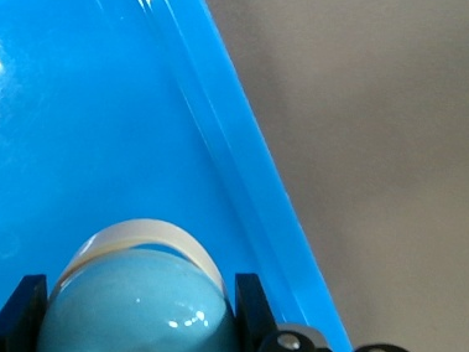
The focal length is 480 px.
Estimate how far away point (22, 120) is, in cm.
22.6
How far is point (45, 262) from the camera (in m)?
0.24
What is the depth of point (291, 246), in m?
0.20
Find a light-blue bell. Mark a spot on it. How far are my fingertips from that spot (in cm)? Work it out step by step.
Where the fingertips would meet: pixel (139, 294), depth ≈ 16.4 cm
Light-blue bell: pixel (139, 329), depth ≈ 12.4 cm
Forward = object depth - fingertip depth = 12.4 - 16.4 = -4.0 cm
Right of the fingertips ≈ 0.2 cm
Down from the fingertips ≈ -0.5 cm
Distance = √(forward² + right² + down²) = √((-4.0)² + 0.2² + (-0.5)²) = 4.0 cm
